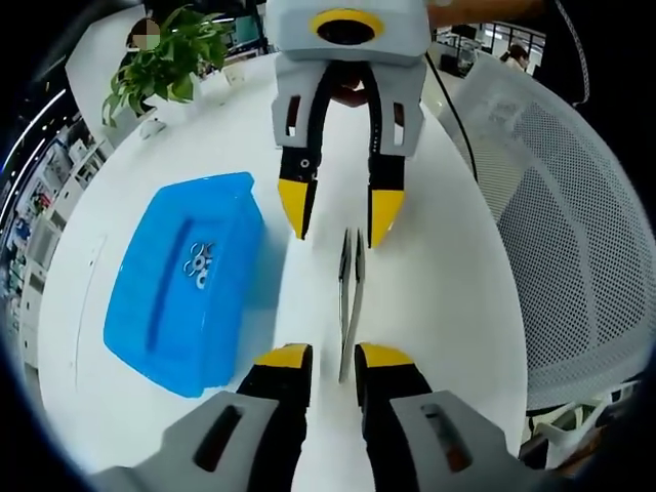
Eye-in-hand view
(1) I'm trying to tell which is farther from the camera, the spot at x=437, y=264 or the spot at x=294, y=193.
Solution: the spot at x=437, y=264
(2) Estimate the camera's range to the spot at x=209, y=191. A rough figure will do.
Solution: ~17 centimeters
(3) Length of the straight line joining the tweezers @ x=344, y=291 and the spot at x=294, y=193? A rough figure will do.
Solution: ~8 centimeters
(4) Determine whether the spot at x=304, y=259 is positioned farther from the camera than the spot at x=360, y=418. Yes or no?
Solution: yes
(5) Estimate depth: the tweezers @ x=344, y=291. A rough figure will do.
Solution: ~16 centimeters
(6) Give me the depth of the spot at x=379, y=360. A rough figure will do.
Solution: ~9 centimeters
(7) Quick one: depth of the spot at x=447, y=202? A rough figure will do.
Solution: ~20 centimeters
(8) Distance of the spot at x=447, y=202 relative to the spot at x=379, y=360? A rough figure will do.
Solution: ~18 centimeters
